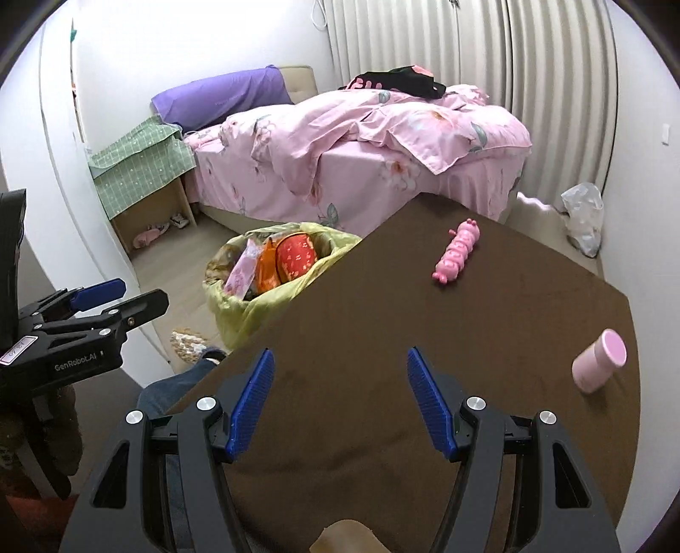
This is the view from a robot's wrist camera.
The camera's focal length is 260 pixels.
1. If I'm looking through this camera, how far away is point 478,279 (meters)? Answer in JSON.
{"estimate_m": 0.34}
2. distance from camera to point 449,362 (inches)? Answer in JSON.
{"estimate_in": 10}
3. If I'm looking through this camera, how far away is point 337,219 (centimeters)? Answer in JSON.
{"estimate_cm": 76}
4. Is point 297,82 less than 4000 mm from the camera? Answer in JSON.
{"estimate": true}
